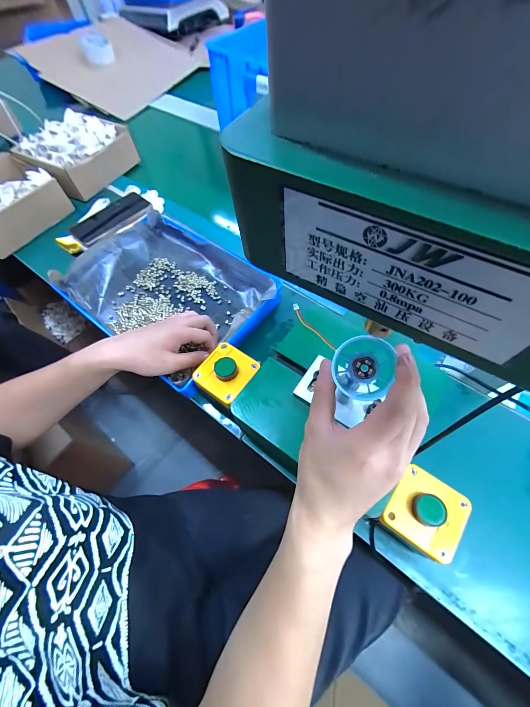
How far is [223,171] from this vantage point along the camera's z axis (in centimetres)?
104.0

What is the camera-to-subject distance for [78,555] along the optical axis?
29.0 cm

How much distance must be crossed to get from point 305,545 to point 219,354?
0.235m

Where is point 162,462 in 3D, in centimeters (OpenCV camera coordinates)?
(-37.4, 39.9, 107.5)

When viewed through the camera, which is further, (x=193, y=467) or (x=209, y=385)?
(x=193, y=467)

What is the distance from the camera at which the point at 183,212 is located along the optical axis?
64.6cm

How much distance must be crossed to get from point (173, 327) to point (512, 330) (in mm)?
371

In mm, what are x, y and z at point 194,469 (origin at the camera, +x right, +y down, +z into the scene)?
(-254, 413, 1053)

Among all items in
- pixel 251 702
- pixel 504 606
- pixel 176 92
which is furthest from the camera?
pixel 176 92

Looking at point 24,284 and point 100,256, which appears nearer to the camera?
point 100,256

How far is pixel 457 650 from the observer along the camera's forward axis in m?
0.783

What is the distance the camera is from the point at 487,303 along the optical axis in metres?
0.078

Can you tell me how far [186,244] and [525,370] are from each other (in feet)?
1.811

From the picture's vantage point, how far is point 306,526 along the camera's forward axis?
0.807 ft

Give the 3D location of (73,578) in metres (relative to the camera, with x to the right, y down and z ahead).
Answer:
(-0.184, 0.216, 0.284)

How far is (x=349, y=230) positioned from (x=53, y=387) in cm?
42.0

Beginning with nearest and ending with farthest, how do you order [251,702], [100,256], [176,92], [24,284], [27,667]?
1. [27,667]
2. [251,702]
3. [100,256]
4. [176,92]
5. [24,284]

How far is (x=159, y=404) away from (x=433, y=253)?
1.191 metres

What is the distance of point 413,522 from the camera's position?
29.4 centimetres

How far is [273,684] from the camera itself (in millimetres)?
237

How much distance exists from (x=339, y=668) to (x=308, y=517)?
249 millimetres

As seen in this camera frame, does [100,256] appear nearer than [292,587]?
No

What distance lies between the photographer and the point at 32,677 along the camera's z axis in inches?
8.57
